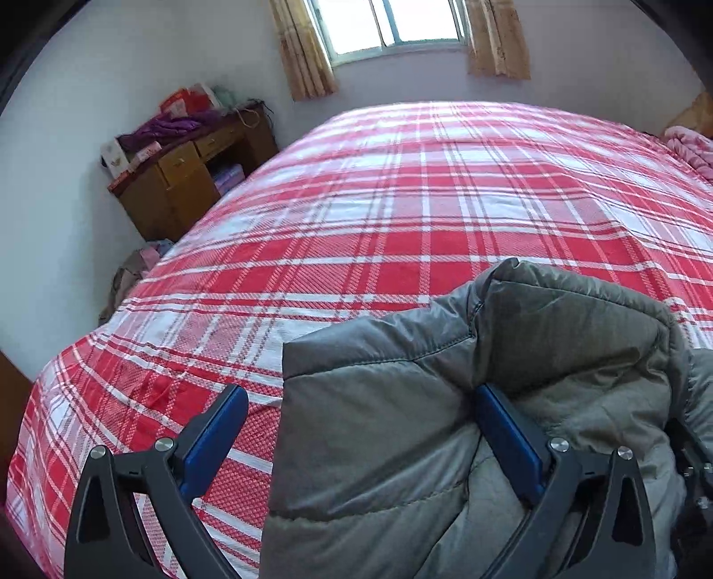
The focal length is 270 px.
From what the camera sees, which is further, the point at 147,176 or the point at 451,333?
the point at 147,176

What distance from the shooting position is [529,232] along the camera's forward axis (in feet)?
0.65

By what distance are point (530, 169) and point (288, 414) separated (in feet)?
1.24

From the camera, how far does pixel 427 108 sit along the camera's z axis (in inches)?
28.02

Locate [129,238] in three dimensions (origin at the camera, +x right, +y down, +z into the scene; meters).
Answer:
(-1.456, -0.438, 1.263)

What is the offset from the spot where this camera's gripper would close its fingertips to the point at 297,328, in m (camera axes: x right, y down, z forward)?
(-0.042, -0.020, 0.055)

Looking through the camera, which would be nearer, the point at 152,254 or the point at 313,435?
the point at 313,435

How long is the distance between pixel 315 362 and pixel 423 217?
19.2cm

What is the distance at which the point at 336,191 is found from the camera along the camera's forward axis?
1.039 ft

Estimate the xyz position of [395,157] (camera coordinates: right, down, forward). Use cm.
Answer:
(5.6, -23.0, 37.5)

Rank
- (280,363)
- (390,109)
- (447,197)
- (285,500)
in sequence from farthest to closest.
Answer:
(390,109) > (447,197) > (280,363) > (285,500)

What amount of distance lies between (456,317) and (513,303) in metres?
0.02

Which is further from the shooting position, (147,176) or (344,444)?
(147,176)

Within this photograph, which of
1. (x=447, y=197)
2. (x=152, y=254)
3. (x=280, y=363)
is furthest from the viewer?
(x=152, y=254)

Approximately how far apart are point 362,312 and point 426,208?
137mm

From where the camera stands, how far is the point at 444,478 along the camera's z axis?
0.08 m

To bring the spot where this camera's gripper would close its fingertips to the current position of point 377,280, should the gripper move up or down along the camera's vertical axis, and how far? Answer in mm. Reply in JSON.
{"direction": "up", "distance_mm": 55}

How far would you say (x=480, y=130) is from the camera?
0.43 metres

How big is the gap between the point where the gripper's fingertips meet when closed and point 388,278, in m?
0.09

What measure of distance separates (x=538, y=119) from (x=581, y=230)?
620 millimetres

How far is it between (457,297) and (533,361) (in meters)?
0.04

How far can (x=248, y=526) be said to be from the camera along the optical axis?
0.340 ft

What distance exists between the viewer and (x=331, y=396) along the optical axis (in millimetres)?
93

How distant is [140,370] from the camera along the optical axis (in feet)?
0.62

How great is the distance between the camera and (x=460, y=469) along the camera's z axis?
0.273 feet

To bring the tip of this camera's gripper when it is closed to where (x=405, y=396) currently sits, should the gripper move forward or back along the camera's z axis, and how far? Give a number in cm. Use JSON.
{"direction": "back", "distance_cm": 3.5}

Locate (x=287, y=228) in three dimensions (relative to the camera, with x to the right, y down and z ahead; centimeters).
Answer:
(-7.6, -8.5, 28.0)
